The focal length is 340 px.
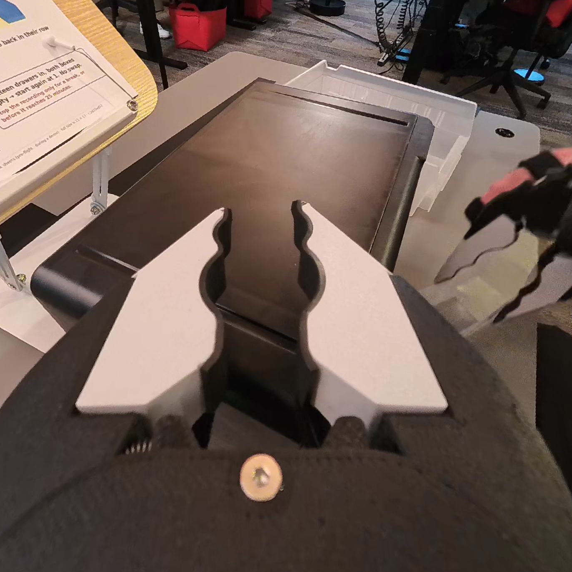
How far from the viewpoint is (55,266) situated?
15.9cm

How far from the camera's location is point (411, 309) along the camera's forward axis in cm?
8.7

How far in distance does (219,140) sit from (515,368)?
0.38 m

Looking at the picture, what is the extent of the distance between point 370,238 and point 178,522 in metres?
0.16

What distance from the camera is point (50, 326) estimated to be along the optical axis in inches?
14.30

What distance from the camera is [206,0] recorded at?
226.9cm

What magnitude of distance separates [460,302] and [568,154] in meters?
0.19

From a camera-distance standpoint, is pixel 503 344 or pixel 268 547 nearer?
pixel 268 547

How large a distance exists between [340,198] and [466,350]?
140 mm

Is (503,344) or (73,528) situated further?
(503,344)

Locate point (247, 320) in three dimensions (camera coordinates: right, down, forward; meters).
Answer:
(-0.018, 0.014, 0.151)

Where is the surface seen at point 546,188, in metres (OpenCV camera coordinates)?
(0.210, -0.082, 0.279)

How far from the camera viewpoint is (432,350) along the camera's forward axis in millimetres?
77

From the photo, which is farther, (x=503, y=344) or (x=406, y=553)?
(x=503, y=344)

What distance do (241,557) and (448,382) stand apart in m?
0.05

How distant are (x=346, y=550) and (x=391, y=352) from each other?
3.8cm

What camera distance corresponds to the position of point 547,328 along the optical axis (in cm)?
48.8

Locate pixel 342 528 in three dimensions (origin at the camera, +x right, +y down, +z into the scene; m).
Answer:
(0.007, 0.031, 0.049)

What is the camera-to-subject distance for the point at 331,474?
5.4cm

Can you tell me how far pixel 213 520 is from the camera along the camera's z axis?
0.05 metres

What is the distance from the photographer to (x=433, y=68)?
252.4 centimetres
